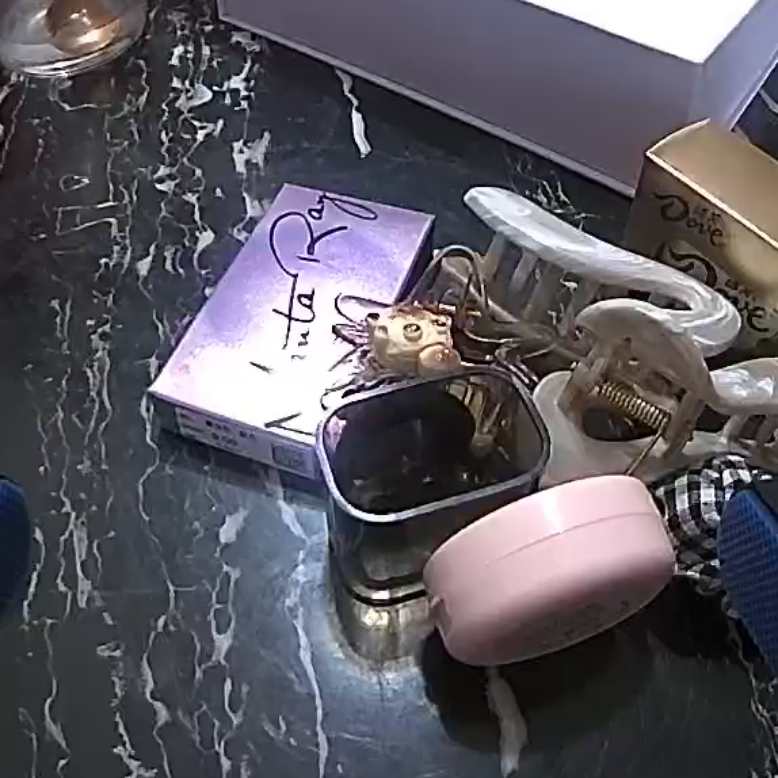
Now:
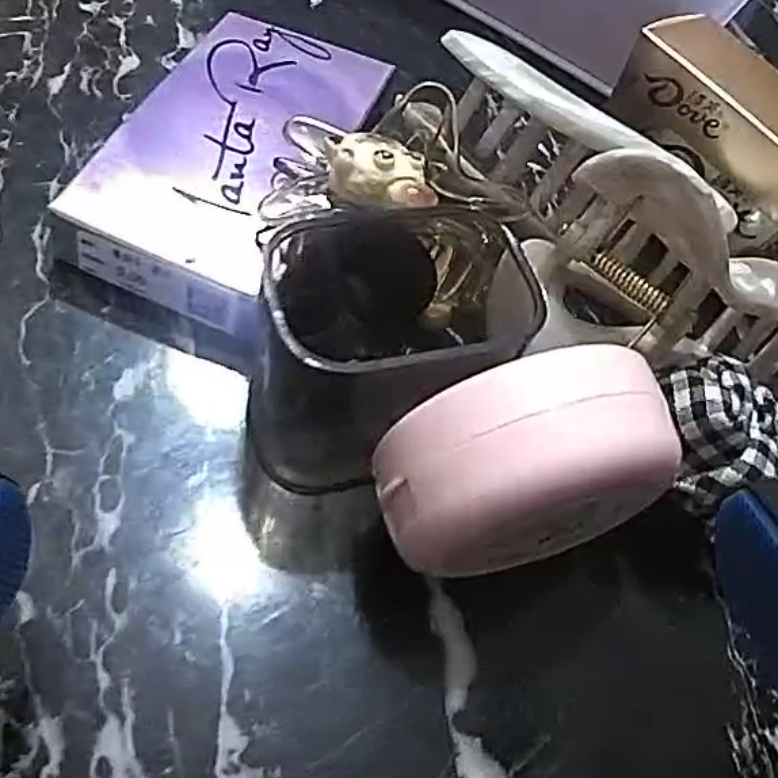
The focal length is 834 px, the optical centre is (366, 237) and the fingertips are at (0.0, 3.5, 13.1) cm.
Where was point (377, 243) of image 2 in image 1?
[417, 399]
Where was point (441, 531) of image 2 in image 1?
[477, 634]
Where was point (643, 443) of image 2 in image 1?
[637, 555]
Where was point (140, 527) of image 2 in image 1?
[249, 643]
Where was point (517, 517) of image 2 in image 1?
[536, 619]
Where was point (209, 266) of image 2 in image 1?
[287, 425]
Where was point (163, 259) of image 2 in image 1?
[247, 425]
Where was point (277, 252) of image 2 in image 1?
[333, 421]
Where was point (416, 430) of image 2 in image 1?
[448, 559]
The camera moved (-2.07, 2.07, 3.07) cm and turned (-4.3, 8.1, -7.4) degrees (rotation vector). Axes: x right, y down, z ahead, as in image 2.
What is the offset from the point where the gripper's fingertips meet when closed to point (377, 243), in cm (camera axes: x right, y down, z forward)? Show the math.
In image 1: (417, 399)
Lens distortion: small
Corrected for the turn = (417, 399) rotated by (4.3, -8.1, 7.4) degrees = (282, 333)
Disparity in x = 282 - 377 = -95 px
Pixels from centre = 282 - 366 = -84 px
Depth = (focal length · move right - pixels from centre · move ahead) / disparity = (834 · (-2.07) - (-84) · 3.07) / (-95) = (-1726.38 - (-257.88)) / (-95) = -1468.5 / (-95) = 15.5 cm
Right of the camera = (x - centre x) · depth / focal length = (377 - 366) · 15.5 / 834 = 0.2 cm
Down from the camera = (y - centre y) · depth / focal length = (243 - 237) · 15.5 / 834 = 0.1 cm
Offset = (right, down, depth) - fingertips = (0.2, 0.1, 15.5) - (0.0, 3.5, 13.1) = (0.2, -3.4, 2.4) cm
If I closed now, would that point be between the fingertips? no
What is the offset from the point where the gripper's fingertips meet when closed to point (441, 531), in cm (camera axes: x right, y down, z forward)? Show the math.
In image 1: (477, 634)
Lens distortion: large, but it mostly cancels out here
Corrected for the turn = (477, 634) rotated by (4.3, -8.1, 7.4) degrees = (311, 561)
Disparity in x = 311 - 441 = -130 px
Pixels from centre = 311 - 366 = -55 px
Depth = (focal length · move right - pixels from centre · move ahead) / disparity = (834 · (-2.07) - (-55) · 3.07) / (-130) = (-1726.38 - (-168.85)) / (-130) = -1557.53 / (-130) = 12.0 cm
Right of the camera ≈ 1.1 cm
Down from the camera ≈ 4.5 cm
Offset = (right, down, depth) - fingertips = (1.1, 4.5, 12.0) - (0.0, 3.5, 13.1) = (1.1, 1.0, -1.1) cm
If I closed now, would that point be between the fingertips? yes
